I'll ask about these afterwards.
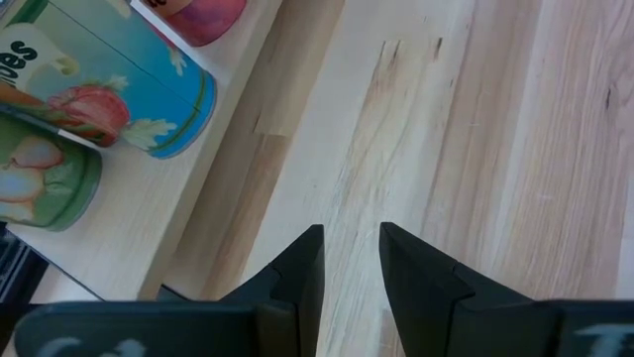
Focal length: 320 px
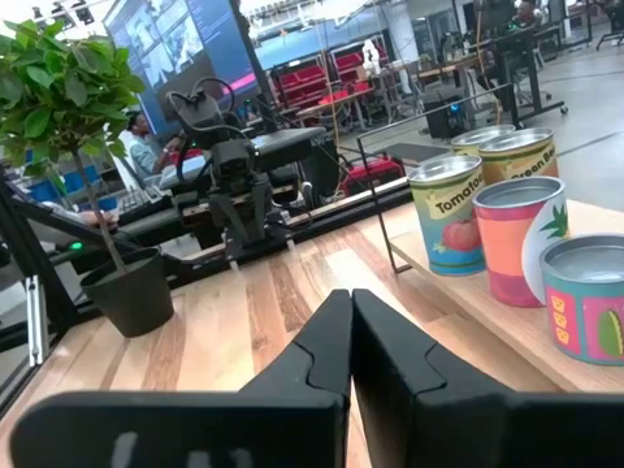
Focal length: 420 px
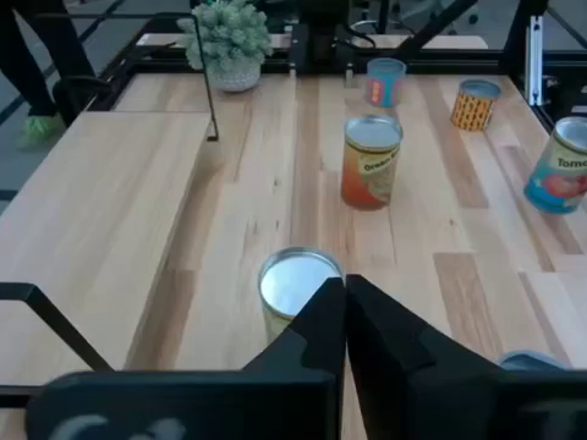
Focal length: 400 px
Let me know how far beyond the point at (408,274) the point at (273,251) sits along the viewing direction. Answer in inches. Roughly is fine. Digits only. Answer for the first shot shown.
5
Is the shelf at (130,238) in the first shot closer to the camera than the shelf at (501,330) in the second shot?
Yes.
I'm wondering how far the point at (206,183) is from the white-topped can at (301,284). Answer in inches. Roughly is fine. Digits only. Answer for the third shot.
11
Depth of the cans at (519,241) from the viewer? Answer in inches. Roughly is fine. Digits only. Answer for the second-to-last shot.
12
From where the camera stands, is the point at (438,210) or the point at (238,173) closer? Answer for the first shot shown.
point at (438,210)
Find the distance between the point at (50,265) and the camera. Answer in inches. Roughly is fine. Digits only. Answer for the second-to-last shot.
29
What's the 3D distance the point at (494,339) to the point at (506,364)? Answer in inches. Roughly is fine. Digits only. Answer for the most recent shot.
4
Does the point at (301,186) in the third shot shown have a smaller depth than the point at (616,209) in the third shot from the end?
No.
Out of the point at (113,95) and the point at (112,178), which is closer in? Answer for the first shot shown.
point at (113,95)
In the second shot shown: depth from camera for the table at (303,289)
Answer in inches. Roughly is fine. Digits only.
22
